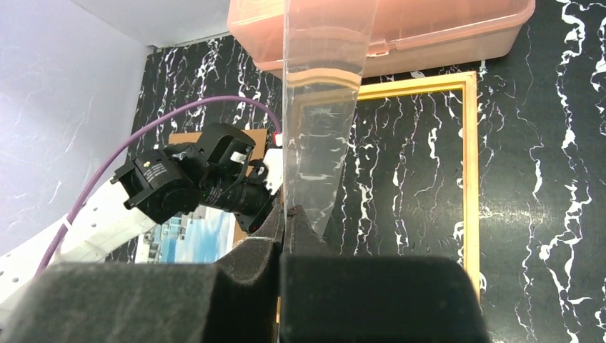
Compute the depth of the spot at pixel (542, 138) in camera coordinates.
44.3 centimetres
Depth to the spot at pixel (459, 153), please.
48.9 centimetres
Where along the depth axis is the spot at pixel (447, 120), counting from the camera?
50.7 centimetres
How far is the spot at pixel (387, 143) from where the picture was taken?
54.6 centimetres
